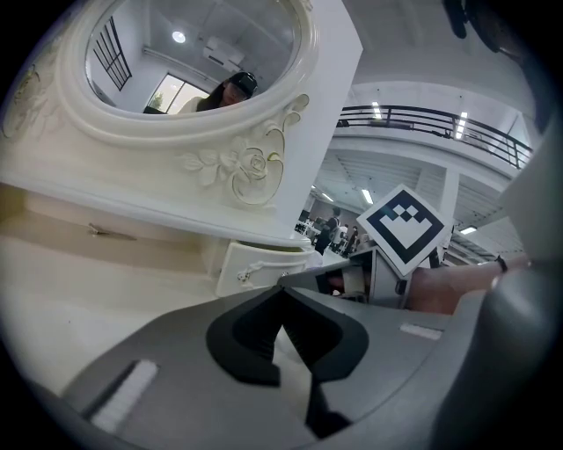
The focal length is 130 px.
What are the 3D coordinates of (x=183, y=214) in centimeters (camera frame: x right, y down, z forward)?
(-9.8, -1.0, 11.5)

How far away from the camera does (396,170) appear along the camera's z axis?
2.291m

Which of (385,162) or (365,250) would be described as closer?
(365,250)

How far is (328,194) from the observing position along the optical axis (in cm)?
458.5

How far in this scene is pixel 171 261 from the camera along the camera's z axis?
165 millimetres

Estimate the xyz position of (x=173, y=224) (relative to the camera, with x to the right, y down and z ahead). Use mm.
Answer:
(-101, 1, 104)

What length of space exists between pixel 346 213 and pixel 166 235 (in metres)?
5.440

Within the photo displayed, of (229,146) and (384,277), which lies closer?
(384,277)

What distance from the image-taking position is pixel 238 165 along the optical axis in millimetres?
233

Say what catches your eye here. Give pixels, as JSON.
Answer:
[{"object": "drawer", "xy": [264, 265]}]

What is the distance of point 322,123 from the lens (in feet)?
1.245

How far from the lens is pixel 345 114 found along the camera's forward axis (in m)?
2.592

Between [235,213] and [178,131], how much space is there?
0.171m

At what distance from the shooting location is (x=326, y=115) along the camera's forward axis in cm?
37.8

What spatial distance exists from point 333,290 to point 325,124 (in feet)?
1.686

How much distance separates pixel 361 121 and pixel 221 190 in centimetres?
382.9

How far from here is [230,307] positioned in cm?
6.9

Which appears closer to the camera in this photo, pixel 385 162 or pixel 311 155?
pixel 311 155
